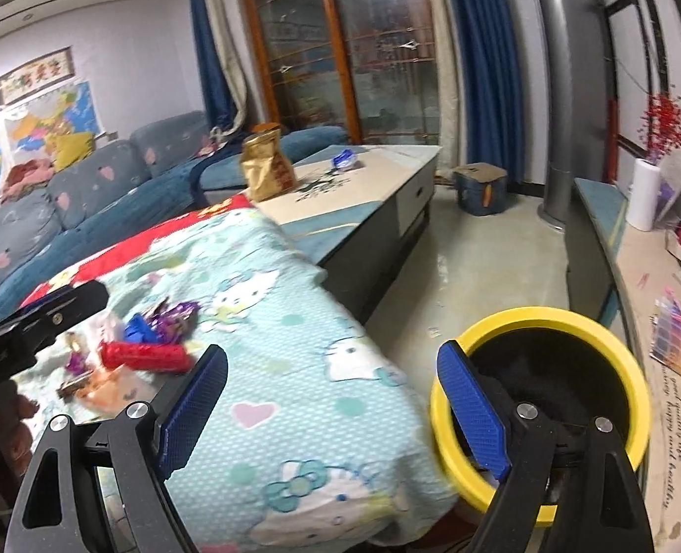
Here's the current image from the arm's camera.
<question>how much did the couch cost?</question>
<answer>i can't tell what the couch cost from a photo.</answer>
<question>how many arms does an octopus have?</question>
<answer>an octopus has eight arms.</answer>
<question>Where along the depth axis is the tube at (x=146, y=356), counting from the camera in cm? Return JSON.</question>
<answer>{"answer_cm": 24.0}</answer>
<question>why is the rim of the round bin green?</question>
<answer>the bin's rim is actually yellow, not green.</answer>
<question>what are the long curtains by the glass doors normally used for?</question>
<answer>they're used to block light and give some privacy.</answer>
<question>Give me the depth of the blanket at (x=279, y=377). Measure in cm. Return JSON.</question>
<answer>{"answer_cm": 25.3}</answer>
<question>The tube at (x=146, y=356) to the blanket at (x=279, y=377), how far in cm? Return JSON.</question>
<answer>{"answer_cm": 13.2}</answer>
